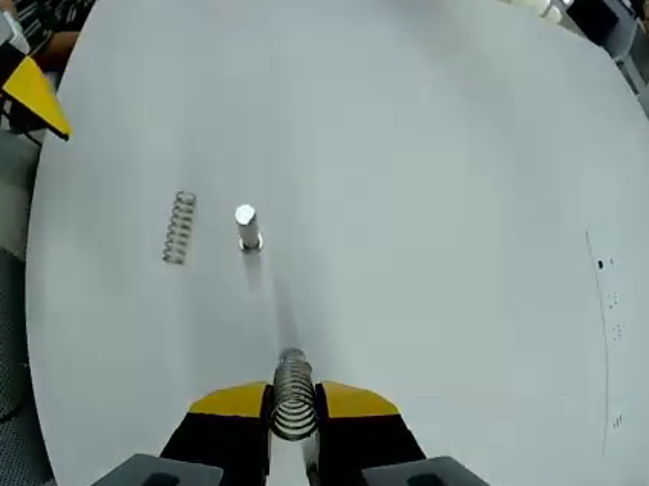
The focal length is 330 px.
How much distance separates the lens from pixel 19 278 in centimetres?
19.2

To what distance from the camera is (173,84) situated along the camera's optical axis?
0.26 meters

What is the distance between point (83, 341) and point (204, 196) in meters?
0.15

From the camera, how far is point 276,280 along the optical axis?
0.725 feet

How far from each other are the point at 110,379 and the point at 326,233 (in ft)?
0.64

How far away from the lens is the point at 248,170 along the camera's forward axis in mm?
241

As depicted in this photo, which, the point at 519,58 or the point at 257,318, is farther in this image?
the point at 519,58

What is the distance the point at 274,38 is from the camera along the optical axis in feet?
0.95

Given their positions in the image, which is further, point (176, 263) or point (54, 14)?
point (54, 14)

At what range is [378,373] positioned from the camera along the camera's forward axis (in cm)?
21.4

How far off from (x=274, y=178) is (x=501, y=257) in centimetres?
20.5

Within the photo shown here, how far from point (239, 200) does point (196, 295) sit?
0.251 feet

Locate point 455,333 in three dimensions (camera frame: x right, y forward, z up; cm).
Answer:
(10.3, 23.1, -6.9)

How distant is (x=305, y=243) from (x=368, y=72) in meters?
0.19

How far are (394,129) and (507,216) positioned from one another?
0.13 m

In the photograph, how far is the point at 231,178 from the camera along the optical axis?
0.779 feet

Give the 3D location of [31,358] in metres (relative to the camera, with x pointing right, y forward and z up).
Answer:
(-0.230, 0.167, -0.095)

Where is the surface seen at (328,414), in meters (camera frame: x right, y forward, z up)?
(0.002, 0.086, -0.050)

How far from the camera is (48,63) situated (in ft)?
1.34

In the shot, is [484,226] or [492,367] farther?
[484,226]

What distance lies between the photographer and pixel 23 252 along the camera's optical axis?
0.658 feet
